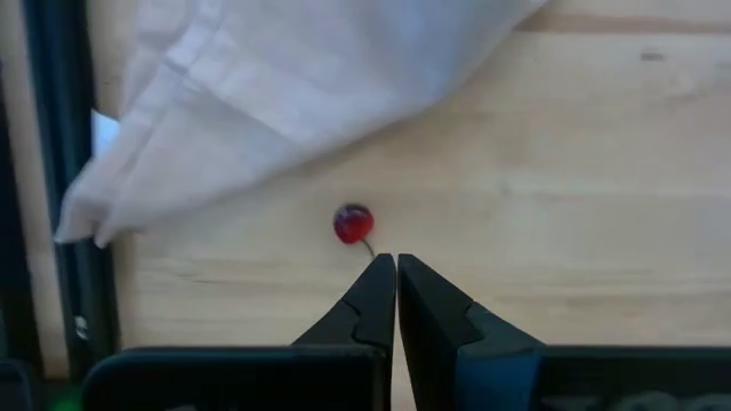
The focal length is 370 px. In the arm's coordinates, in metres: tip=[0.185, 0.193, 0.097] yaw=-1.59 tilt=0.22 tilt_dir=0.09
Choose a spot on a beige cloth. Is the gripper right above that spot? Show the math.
Beige cloth: pixel (263, 93)
Going straight down, the gripper lands at: (390, 216)
Offset right in the picture: about -0.068 m
Offset up in the picture: about 0.069 m
Picture right, in the arm's axes = (cos(yaw), sin(yaw)) = (cos(-1.59), sin(-1.59)) = (-0.019, -1.000)
Picture up, in the arm's axes = (-sin(yaw), cos(yaw)) = (1.000, -0.019)
Move = offset right * picture right + offset up * picture up = -0.068 * (-0.019, -1.000) + 0.069 * (1.000, -0.019) = (0.070, 0.067) m
Goal = tip + move = (0.185, 0.193) + (0.070, 0.067) = (0.255, 0.260) m
Distance to move = sqrt(0.070^2 + 0.067^2) = 0.097 m
Lined up (within 0.02 m)? 0.097 >= 0.02, so no
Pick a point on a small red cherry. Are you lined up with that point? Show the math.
Small red cherry: pixel (353, 223)
Going straight down, the gripper lands at: (390, 216)
Offset right in the picture: about -0.021 m
Offset up in the picture: about -0.001 m
Picture right, in the arm's axes = (cos(yaw), sin(yaw)) = (cos(-1.59), sin(-1.59)) = (-0.019, -1.000)
Picture up, in the arm's axes = (-sin(yaw), cos(yaw)) = (1.000, -0.019)
Move = offset right * picture right + offset up * picture up = -0.021 * (-0.019, -1.000) + (-0.001) * (1.000, -0.019) = (-0.001, 0.021) m
Goal = tip + move = (0.185, 0.193) + (-0.001, 0.021) = (0.184, 0.214) m
Distance to move = sqrt((-0.001)^2 + 0.021^2) = 0.021 m
Lined up (within 0.02 m)? 0.021 >= 0.02, so no
